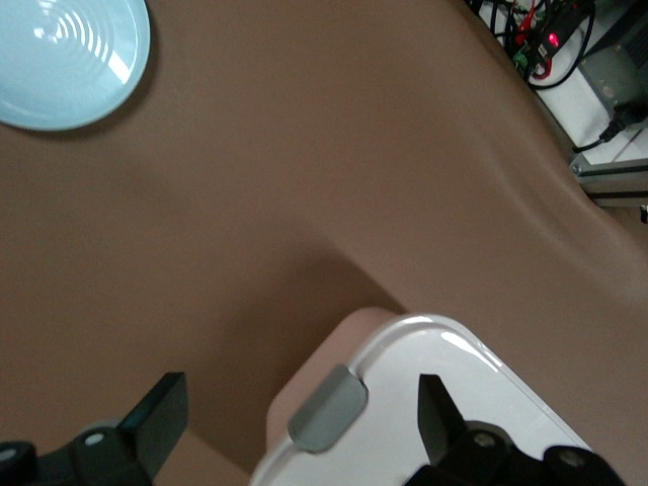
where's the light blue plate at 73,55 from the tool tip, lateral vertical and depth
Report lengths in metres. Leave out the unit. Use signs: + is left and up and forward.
[0.226, 0.222, 0.217]
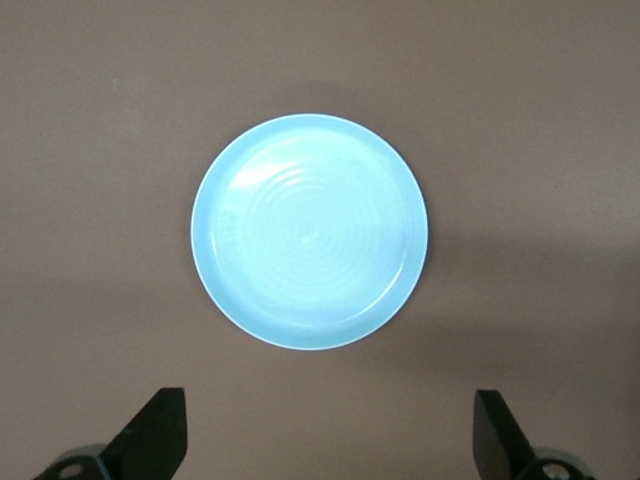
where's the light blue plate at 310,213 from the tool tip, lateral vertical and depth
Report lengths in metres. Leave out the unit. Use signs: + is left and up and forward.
[0.030, 0.057, 0.236]
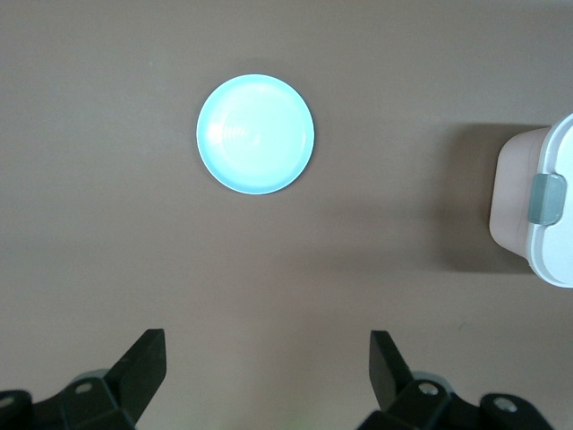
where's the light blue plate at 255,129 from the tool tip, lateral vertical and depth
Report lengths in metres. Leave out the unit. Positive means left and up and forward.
[0.045, 0.171, 0.411]
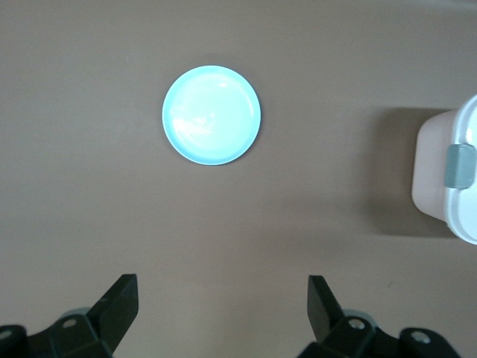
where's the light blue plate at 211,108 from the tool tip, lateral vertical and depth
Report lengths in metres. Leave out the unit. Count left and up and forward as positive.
[0.047, 0.169, 0.409]
